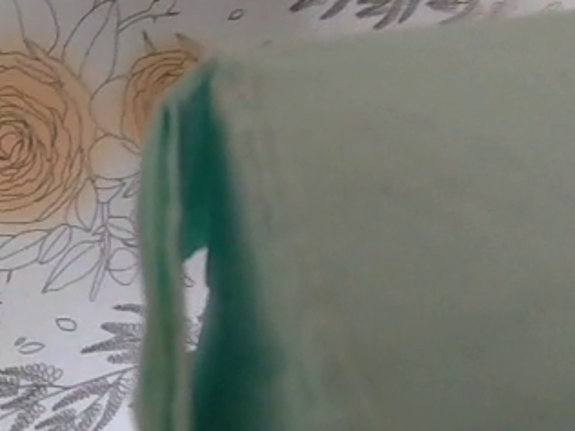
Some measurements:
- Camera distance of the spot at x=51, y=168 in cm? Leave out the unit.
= 16.1
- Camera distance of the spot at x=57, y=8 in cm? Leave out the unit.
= 15.7
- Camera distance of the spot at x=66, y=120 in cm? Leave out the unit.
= 16.2
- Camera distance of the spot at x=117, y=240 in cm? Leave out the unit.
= 17.4
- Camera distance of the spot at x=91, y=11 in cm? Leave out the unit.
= 16.2
